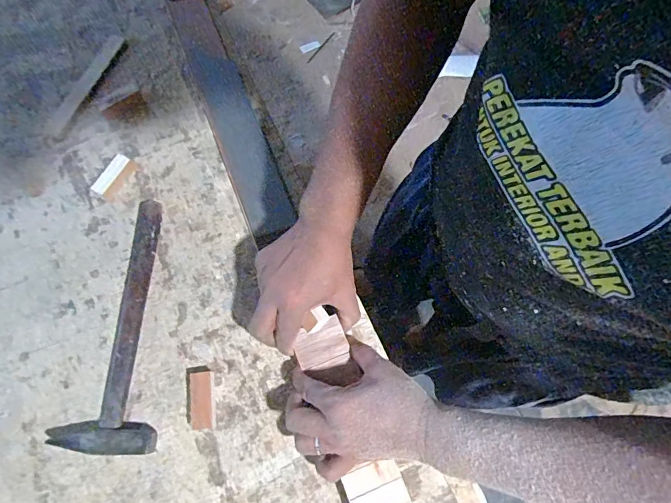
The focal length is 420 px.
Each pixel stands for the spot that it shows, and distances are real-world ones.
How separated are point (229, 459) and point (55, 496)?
0.566ft

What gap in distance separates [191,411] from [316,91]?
139.6cm

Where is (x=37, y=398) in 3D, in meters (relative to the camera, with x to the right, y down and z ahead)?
(-0.319, 0.157, 0.452)

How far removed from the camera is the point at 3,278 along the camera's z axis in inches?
19.56

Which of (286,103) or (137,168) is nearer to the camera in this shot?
(137,168)

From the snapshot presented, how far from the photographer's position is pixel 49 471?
42.8 cm

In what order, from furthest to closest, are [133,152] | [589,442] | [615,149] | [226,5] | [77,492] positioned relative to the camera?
[226,5]
[133,152]
[77,492]
[589,442]
[615,149]

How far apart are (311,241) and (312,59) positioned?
4.888ft

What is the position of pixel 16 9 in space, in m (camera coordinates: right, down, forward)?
(-0.468, -0.355, 0.619)

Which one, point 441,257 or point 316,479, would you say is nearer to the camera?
point 316,479

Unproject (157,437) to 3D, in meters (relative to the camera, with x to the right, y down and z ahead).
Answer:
(-0.186, 0.193, 0.440)

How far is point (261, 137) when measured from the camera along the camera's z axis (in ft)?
1.887

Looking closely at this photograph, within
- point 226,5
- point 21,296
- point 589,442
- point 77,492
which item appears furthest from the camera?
point 226,5

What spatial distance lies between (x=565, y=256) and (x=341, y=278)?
239 mm

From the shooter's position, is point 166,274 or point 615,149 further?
point 166,274

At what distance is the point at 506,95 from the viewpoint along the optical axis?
235 mm

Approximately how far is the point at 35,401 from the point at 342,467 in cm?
33.4

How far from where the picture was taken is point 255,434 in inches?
17.69

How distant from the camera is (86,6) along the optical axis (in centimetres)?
63.0

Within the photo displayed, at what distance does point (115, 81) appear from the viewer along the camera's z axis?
1.926ft

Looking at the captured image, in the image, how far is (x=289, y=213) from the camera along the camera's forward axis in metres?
0.533

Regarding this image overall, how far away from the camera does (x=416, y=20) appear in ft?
1.101

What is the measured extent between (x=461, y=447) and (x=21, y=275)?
51.3cm
